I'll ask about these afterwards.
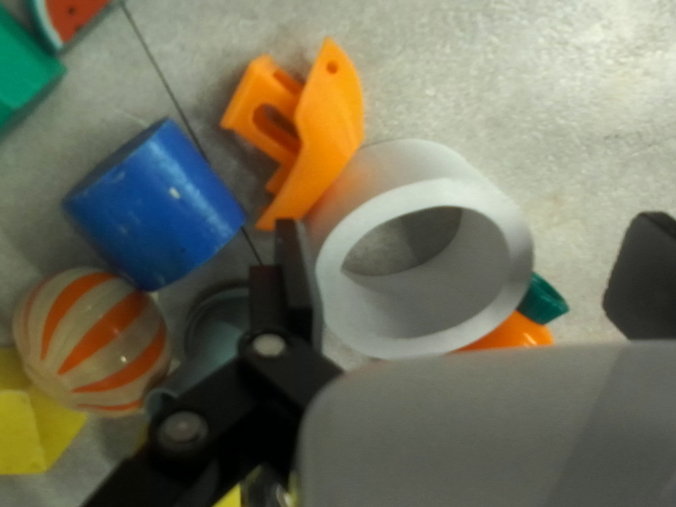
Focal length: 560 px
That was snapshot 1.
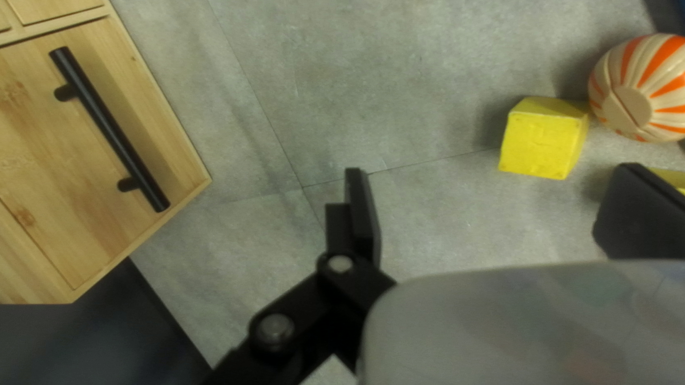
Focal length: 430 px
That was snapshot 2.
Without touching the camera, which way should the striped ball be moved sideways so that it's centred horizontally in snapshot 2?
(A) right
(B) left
(B)
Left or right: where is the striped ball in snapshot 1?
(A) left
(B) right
(A)
